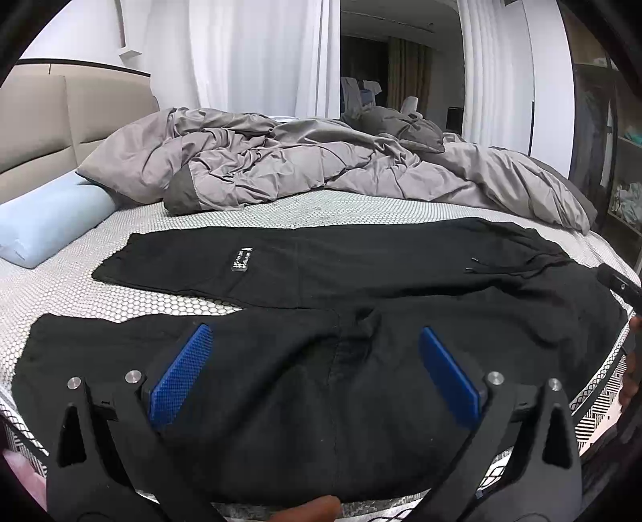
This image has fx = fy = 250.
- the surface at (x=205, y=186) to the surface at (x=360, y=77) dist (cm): 379.0
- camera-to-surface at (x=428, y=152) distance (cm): 69.2
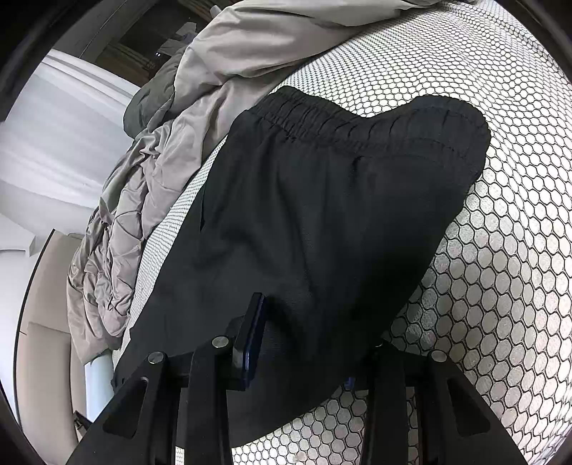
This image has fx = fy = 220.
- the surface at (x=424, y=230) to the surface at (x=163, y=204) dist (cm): 53.8
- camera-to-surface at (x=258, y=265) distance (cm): 15.2
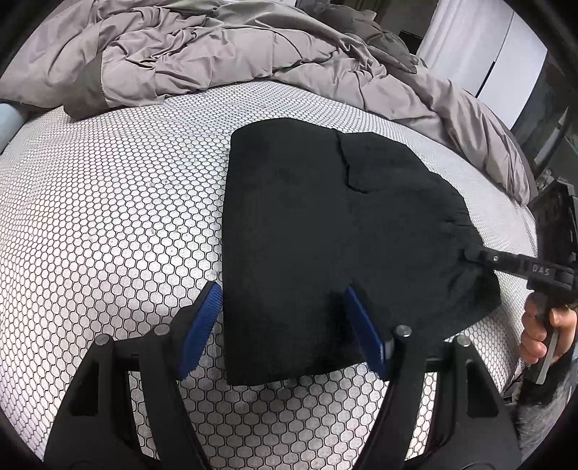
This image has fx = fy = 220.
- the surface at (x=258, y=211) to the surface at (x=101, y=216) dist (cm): 15.1
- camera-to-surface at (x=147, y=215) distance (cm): 16.8
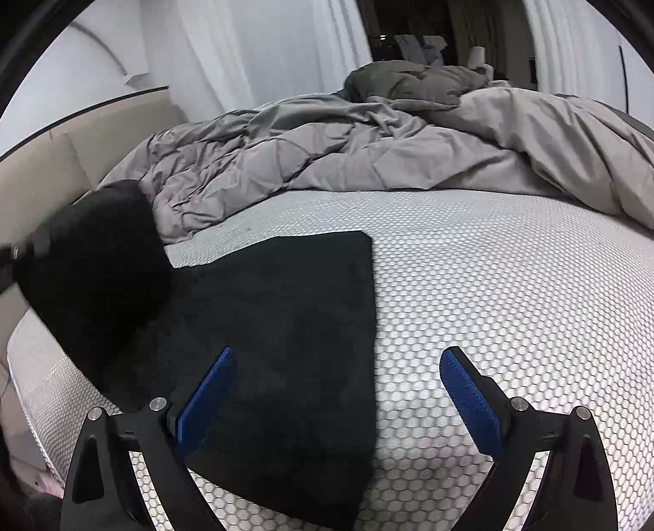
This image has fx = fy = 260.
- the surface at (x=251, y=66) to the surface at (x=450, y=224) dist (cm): 172.4
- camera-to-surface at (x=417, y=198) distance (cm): 40.9
